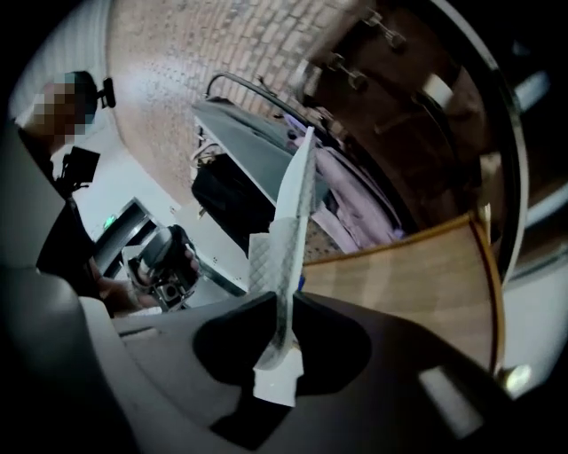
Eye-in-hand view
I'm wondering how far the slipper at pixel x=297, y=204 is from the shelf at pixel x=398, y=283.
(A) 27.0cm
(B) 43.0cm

A

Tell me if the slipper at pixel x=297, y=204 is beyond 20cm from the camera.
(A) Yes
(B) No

B

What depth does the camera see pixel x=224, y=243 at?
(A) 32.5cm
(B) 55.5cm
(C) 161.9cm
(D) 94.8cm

C

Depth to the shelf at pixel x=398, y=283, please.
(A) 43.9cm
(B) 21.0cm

B

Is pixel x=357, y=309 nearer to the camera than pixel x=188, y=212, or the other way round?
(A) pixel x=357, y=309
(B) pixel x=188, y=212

A

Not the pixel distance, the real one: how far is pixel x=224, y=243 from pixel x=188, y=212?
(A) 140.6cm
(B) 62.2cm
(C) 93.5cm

B

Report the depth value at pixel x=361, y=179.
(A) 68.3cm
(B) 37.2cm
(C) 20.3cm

B

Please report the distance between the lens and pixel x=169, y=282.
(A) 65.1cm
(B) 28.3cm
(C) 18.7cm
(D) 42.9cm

C

